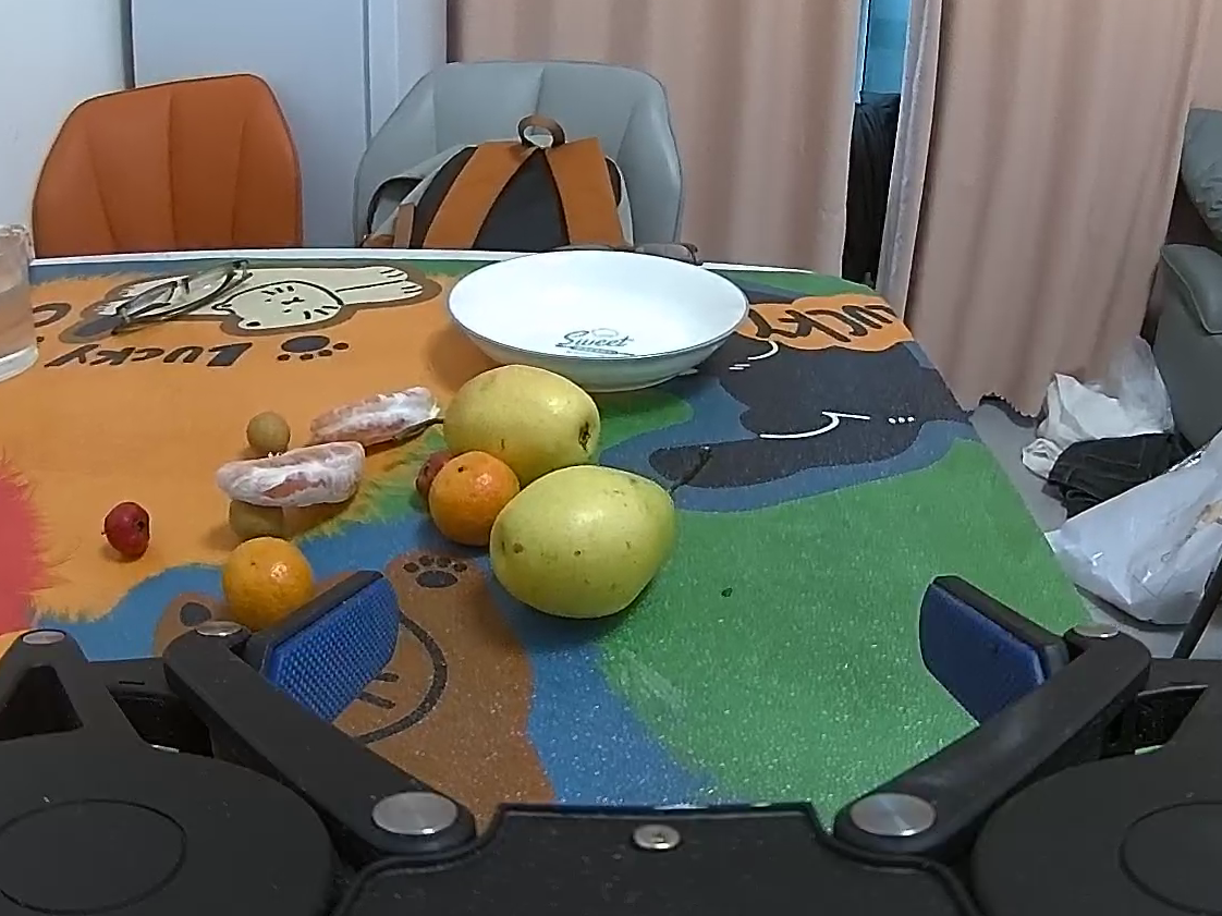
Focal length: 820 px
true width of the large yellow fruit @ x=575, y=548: 6.7 cm
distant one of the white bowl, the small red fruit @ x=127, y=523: the white bowl
